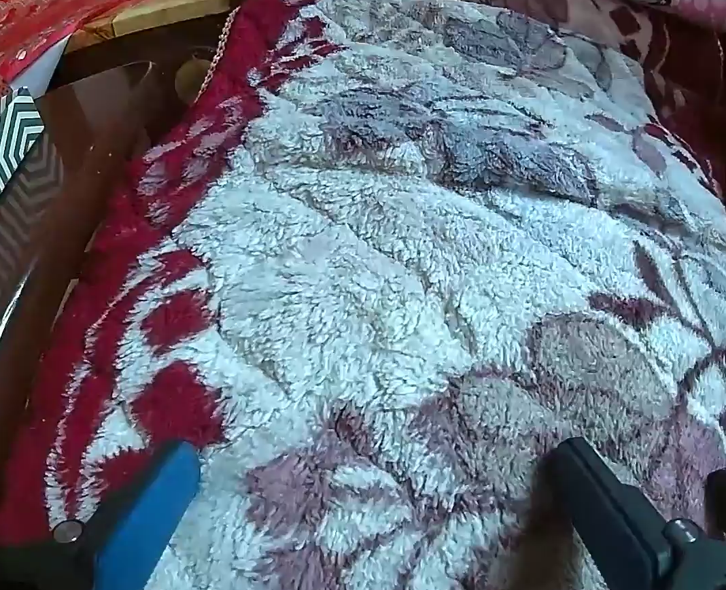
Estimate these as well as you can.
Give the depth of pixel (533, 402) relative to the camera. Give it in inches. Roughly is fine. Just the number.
4

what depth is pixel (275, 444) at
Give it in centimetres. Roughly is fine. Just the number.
11

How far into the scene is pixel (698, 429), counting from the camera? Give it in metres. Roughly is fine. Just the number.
0.10

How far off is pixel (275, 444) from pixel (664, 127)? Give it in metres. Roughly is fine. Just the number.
0.40

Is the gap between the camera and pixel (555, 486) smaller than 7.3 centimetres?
no

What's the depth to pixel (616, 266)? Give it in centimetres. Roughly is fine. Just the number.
14

